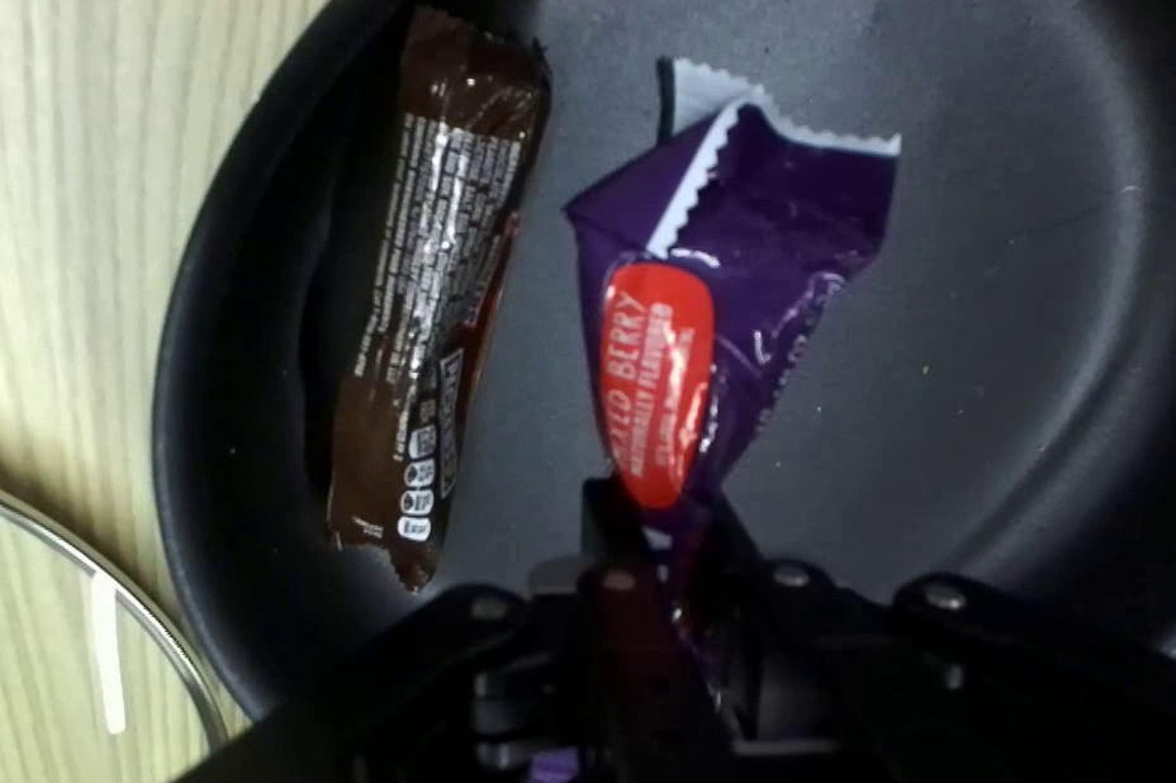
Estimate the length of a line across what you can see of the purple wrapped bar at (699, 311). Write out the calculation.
True size ≈ 3.8 cm
Endpoints: (574, 238), (792, 366)
Apparent size = √((792 - 574)² + (366 - 238)²) = 253 px
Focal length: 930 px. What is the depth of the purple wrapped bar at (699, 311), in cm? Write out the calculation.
Distance = focal length × true size / apparent size = 930 × 3.8 / 253 = 14.0 cm
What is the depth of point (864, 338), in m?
0.252
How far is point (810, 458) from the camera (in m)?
0.271
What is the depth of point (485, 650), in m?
0.114
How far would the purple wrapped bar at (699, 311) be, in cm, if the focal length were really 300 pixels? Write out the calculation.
Distance = focal length × true size / apparent size = 300 × 3.8 / 253 = 4.5 cm
